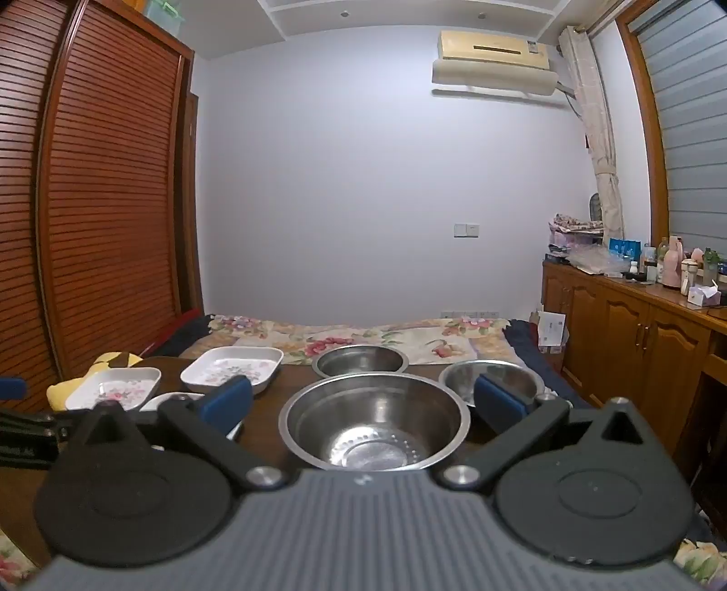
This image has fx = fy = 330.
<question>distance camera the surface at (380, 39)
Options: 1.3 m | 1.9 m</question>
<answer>1.9 m</answer>
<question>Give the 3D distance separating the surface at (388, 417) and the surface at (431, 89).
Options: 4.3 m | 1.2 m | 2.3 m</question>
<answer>2.3 m</answer>
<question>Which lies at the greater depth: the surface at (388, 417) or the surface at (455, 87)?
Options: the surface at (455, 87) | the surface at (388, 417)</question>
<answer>the surface at (455, 87)</answer>
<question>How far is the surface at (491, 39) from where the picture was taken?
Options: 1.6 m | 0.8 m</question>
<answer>1.6 m</answer>
